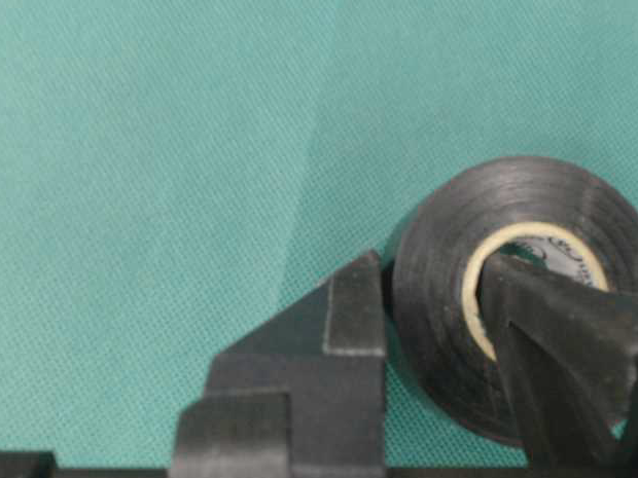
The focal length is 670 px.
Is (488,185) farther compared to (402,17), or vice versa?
(402,17)

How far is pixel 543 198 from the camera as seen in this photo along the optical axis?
0.535ft

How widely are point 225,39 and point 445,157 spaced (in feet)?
0.222

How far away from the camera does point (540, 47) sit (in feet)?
0.635

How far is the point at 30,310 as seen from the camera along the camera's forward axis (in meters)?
0.163

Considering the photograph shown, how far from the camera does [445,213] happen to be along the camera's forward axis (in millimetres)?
168

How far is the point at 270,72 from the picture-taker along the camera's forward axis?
18.1 centimetres

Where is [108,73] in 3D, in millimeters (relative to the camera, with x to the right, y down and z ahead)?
(-55, -43, 174)

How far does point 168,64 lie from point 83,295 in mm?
64

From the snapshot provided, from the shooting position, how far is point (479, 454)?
0.173 metres

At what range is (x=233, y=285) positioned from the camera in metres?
0.171

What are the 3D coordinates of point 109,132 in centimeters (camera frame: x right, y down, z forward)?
(-5.4, -2.8, 17.2)

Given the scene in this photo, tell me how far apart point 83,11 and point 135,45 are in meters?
0.016

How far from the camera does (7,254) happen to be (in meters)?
0.164

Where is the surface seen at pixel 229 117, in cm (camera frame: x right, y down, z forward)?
(-2.4, -3.2, 17.7)

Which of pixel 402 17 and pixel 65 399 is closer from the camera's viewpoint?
pixel 65 399

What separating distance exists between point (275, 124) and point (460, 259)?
60mm

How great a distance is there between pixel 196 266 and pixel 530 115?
10.2 centimetres

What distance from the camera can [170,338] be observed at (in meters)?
0.166

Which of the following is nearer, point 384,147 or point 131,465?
point 131,465

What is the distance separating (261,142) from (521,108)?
0.074 meters
